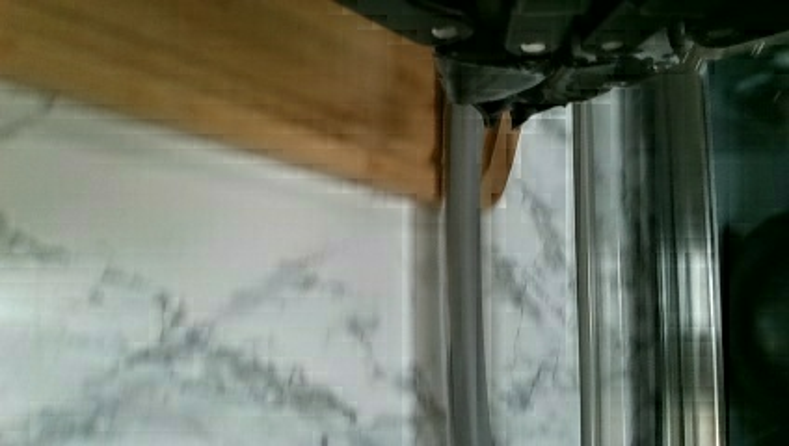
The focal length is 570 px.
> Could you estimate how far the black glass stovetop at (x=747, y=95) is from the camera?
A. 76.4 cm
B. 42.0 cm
B. 42.0 cm
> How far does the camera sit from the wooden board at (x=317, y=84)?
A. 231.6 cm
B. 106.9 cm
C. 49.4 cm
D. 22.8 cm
D. 22.8 cm
